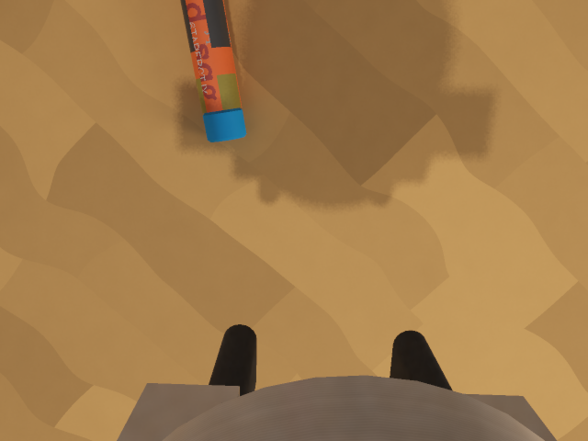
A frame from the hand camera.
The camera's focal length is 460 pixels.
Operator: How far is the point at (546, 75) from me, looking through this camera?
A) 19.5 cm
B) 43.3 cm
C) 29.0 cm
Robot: A
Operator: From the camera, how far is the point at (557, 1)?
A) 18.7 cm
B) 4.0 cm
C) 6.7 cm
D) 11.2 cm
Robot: A
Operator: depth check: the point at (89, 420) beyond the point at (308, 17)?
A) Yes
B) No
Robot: A
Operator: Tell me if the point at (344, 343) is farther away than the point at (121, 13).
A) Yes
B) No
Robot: A
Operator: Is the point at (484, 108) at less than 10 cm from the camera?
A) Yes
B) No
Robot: B
